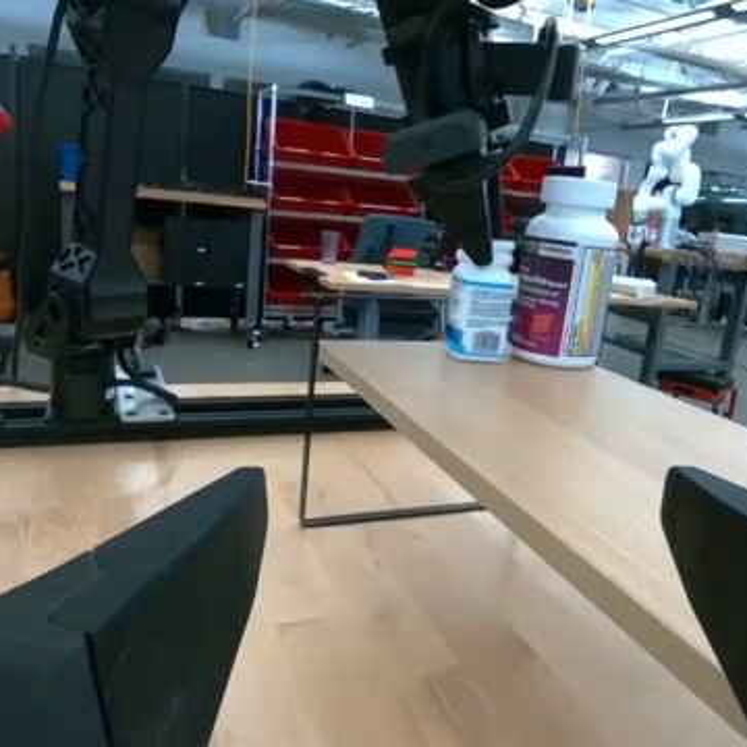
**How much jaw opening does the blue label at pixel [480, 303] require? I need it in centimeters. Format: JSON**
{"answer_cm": 4.4}

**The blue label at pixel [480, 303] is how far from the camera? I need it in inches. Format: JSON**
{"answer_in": 17.8}

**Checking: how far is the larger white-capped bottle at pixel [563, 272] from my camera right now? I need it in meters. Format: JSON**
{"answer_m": 0.460}

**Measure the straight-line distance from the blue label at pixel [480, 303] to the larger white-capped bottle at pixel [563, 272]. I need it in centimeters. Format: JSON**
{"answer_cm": 6.3}

